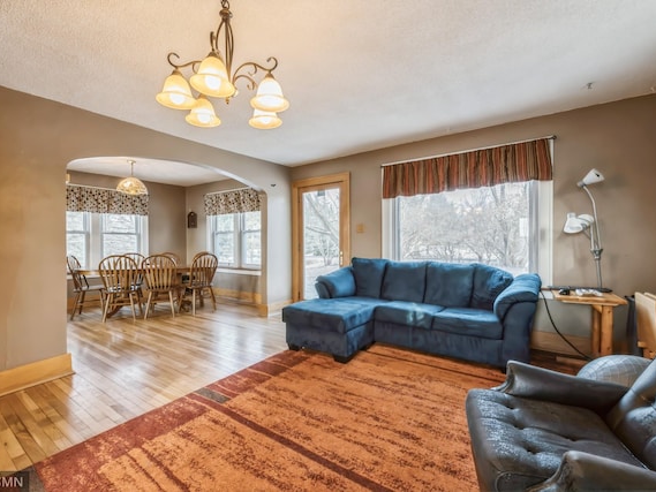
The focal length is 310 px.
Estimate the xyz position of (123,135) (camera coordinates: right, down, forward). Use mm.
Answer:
(-2116, -1143, 3166)

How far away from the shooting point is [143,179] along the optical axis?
6.15 metres

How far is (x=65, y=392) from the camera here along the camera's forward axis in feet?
7.70

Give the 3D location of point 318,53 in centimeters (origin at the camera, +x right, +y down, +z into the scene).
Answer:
(-7, -132, 214)

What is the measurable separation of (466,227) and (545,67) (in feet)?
5.97

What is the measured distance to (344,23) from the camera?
185cm

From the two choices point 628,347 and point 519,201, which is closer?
point 628,347

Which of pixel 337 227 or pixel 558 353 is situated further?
pixel 337 227

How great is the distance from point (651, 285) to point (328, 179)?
3.77 m

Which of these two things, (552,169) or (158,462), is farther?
(552,169)

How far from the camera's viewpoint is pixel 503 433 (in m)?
1.14

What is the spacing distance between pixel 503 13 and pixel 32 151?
360 centimetres

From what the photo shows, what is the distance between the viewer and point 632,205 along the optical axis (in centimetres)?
291

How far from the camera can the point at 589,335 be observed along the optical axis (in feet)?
9.16

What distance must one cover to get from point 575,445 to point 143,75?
3298mm

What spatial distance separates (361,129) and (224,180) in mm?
3718

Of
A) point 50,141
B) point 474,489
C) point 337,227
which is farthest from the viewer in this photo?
point 337,227

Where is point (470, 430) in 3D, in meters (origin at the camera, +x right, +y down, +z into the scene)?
(0.57, 0.73, 1.25)

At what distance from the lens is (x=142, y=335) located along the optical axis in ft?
12.1

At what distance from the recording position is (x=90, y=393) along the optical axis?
2317 mm

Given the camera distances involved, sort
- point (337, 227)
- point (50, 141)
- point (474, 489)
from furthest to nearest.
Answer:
point (337, 227)
point (50, 141)
point (474, 489)

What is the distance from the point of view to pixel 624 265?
9.68ft

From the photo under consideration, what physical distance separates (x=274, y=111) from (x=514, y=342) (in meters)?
2.59
